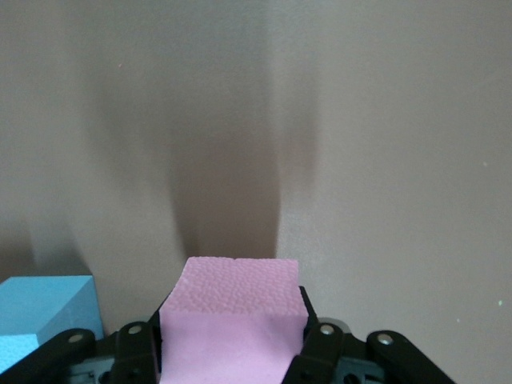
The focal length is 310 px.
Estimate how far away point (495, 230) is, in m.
0.218
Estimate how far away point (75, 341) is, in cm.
10.5
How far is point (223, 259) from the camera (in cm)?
16.5
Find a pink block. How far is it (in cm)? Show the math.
Pixel: (234, 315)
Edge pixels: (161, 320), (306, 320)
Apparent size = 306 - 161 = 145 px
Physical size ≈ 5.7 cm
Depth = focal length · physical size / apparent size = 310 · 5.7 / 145 = 12.2 cm
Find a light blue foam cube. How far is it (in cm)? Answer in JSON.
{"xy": [40, 307], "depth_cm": 18.6}
